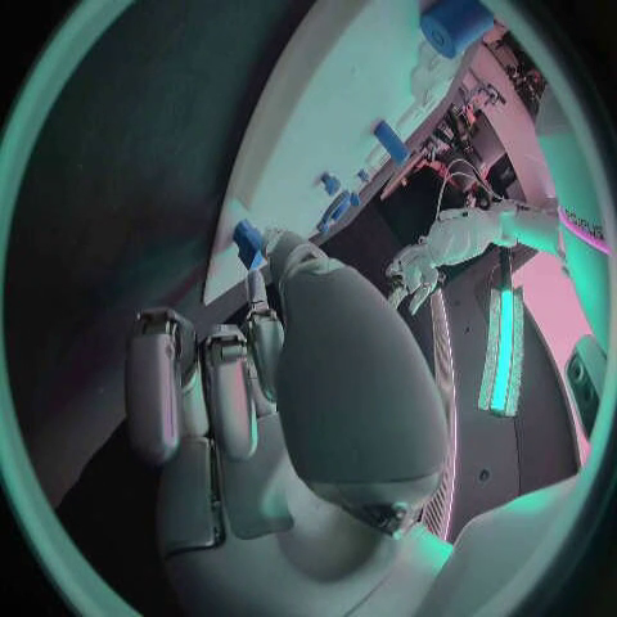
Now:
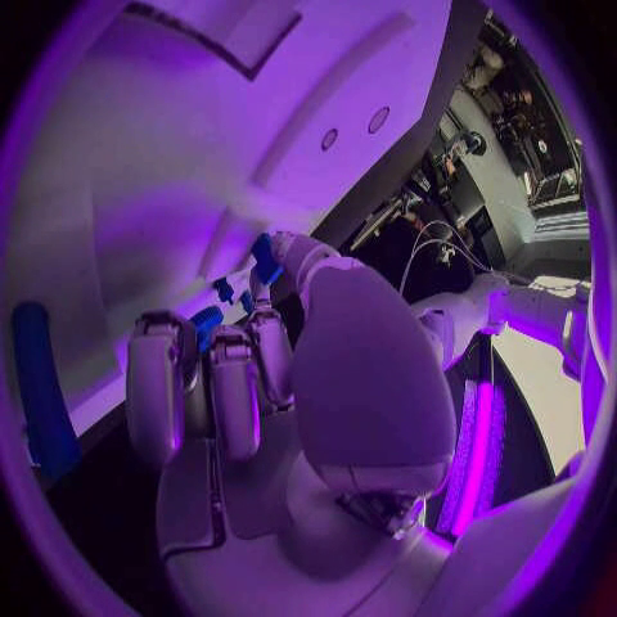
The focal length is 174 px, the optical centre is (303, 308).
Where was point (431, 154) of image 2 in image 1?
[452, 106]
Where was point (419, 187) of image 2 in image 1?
[444, 134]
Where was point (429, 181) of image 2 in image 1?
[452, 130]
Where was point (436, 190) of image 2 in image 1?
[459, 138]
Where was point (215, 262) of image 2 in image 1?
[375, 155]
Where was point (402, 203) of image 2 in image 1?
[428, 152]
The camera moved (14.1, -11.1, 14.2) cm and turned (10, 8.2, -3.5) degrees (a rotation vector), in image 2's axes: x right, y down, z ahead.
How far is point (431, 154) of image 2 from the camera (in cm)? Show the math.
Match in image 1: (452, 106)
Lens distortion: too large to triangulate
Depth ≈ 34.0 cm
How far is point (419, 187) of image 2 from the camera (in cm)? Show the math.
Match in image 1: (444, 134)
Lens distortion: too large to triangulate
Depth ≈ 43.5 cm
